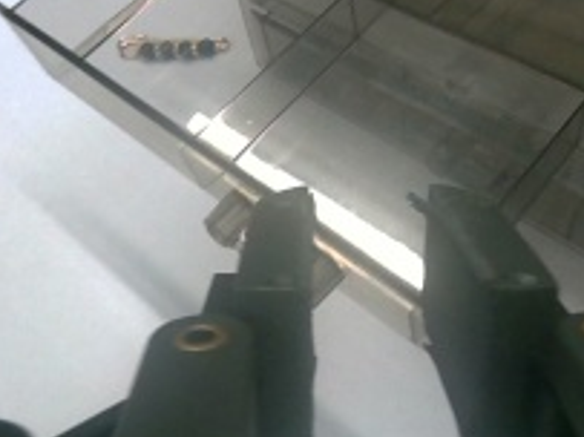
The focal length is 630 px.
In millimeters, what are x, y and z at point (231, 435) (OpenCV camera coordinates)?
(-5, 20, 57)

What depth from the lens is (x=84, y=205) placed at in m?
0.260

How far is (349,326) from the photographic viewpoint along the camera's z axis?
0.691ft

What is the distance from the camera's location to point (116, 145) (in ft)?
0.908

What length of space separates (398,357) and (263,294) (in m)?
0.135

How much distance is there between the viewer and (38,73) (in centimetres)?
31.4

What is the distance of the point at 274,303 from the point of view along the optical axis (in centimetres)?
7.7

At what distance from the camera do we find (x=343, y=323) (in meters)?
0.212

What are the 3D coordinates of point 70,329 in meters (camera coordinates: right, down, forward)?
(-0.079, 0.040, 0.228)

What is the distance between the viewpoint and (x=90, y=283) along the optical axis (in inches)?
9.37

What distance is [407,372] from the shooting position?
198mm

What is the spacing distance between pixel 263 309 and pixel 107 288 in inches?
6.75

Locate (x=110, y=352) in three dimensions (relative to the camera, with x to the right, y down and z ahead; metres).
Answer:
(-0.063, 0.047, 0.221)

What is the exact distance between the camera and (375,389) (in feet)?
0.646
